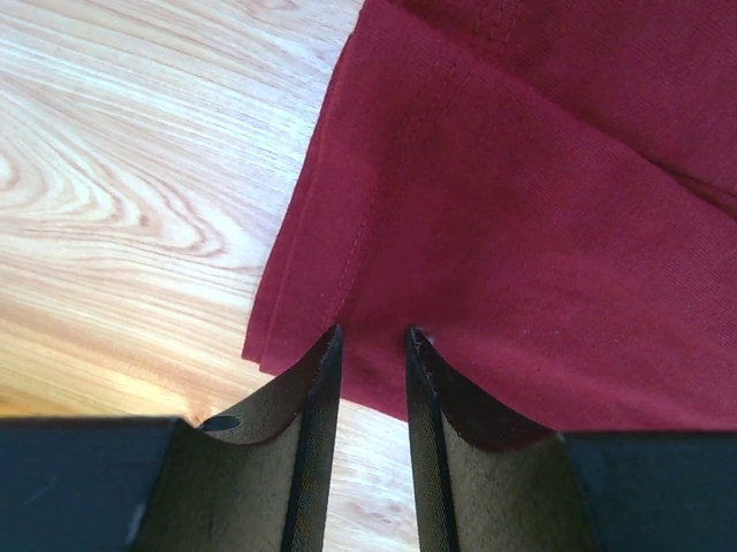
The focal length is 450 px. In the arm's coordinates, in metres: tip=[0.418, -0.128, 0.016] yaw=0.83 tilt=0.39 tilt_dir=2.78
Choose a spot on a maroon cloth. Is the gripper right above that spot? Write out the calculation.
Maroon cloth: at (515, 190)
Spot straight below the gripper: (374, 335)
Error right in the picture: about 0.039 m
Error up in the picture: about 0.052 m
Picture right, in the arm's axes = (cos(yaw), sin(yaw)) = (cos(0.83), sin(0.83)) = (0.675, 0.738)
Picture up, in the arm's axes = (-sin(yaw), cos(yaw)) = (-0.738, 0.675)
Move = error right * picture right + error up * picture up = 0.039 * (0.675, 0.738) + 0.052 * (-0.738, 0.675) = (-0.012, 0.064) m
Goal = tip + move = (0.418, -0.128) + (-0.012, 0.064) = (0.406, -0.064) m
Length of the move = sqrt((-0.012)^2 + 0.064^2) = 0.065 m
Lined up (within 0.02 m)? 0.065 >= 0.02, so no
